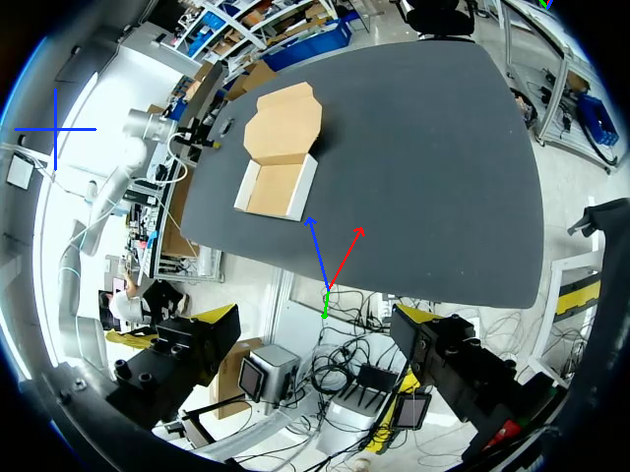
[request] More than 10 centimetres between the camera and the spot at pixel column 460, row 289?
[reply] Yes.
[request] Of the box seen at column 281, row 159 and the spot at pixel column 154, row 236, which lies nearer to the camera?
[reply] The box seen at column 281, row 159.
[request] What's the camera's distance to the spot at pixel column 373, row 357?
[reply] Close to 89.0 centimetres.
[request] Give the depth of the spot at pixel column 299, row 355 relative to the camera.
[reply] Close to 111.0 centimetres.
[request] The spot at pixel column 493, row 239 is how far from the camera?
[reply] The camera is 23.6 centimetres from the spot at pixel column 493, row 239.
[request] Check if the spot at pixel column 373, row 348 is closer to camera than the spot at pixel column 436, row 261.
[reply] No.
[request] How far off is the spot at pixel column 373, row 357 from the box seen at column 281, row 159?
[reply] About 97.4 centimetres, straight-line.
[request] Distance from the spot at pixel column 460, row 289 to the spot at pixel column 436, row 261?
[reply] Roughly 6.1 centimetres.
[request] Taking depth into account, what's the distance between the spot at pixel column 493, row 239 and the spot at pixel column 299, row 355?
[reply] About 119.7 centimetres.
